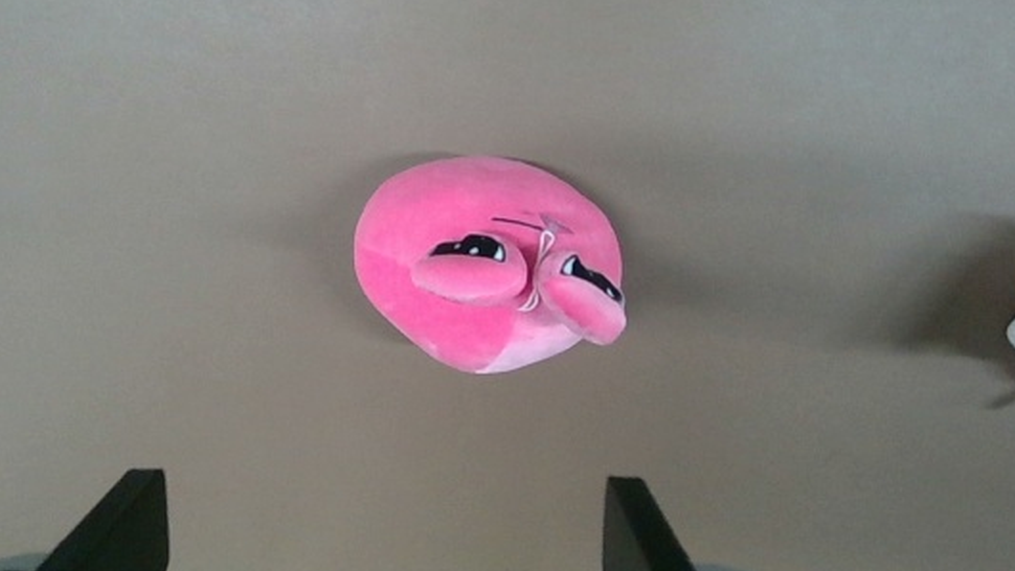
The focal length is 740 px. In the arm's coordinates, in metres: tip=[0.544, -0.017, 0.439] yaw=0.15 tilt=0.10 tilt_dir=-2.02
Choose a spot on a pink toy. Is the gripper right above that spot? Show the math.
Pink toy: pixel (489, 261)
Where the gripper would land: (439, 278)
Offset right in the image: about 0.028 m
Offset up in the image: about 0.008 m
Image right, in the arm's axes = (cos(yaw), sin(yaw)) = (cos(0.15), sin(0.15)) = (0.989, 0.149)
Image up, in the arm's axes = (-sin(yaw), cos(yaw)) = (-0.149, 0.989)
Move = offset right * image right + offset up * image up = 0.028 * (0.989, 0.149) + 0.008 * (-0.149, 0.989) = (0.027, 0.012) m
Target = tip + move = (0.544, -0.017) + (0.027, 0.012) = (0.571, -0.005) m
Length of the move = sqrt(0.027^2 + 0.012^2) = 0.030 m
Lined up (within 0.02 m)? 0.030 >= 0.02, so no
